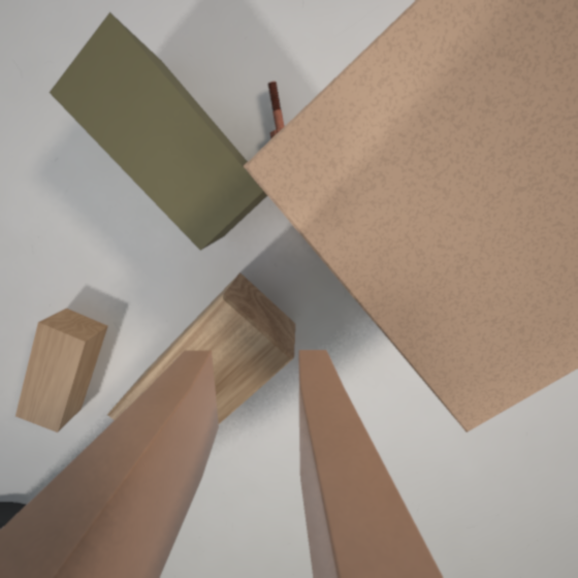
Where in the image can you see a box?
[450, 193]

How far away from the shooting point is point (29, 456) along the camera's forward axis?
249mm

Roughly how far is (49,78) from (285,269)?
165 millimetres

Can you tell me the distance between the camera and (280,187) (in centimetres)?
8.7

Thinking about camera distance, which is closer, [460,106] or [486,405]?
[460,106]

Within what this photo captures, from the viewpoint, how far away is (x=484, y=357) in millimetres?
100

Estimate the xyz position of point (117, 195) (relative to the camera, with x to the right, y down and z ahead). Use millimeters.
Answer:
(-102, -56, 185)

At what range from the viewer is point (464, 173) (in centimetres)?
8.4

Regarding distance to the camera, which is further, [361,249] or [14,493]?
[14,493]

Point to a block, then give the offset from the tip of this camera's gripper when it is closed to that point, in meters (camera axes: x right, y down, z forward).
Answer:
[235,344], offset (-0.019, 0.002, 0.079)

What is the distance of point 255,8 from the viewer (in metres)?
0.155

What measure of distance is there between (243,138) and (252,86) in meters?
0.026

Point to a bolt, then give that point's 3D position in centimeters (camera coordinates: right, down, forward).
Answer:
(276,108), at (-0.7, -9.3, 16.1)

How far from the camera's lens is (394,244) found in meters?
0.090

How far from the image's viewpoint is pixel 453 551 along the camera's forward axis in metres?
0.263

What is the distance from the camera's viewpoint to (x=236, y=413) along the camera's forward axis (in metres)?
0.229

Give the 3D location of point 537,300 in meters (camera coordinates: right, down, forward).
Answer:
(0.075, 0.004, 0.094)

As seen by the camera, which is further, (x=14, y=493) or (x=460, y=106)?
(x=14, y=493)

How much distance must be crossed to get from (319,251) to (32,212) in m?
0.196

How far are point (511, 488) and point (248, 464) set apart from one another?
0.672 ft
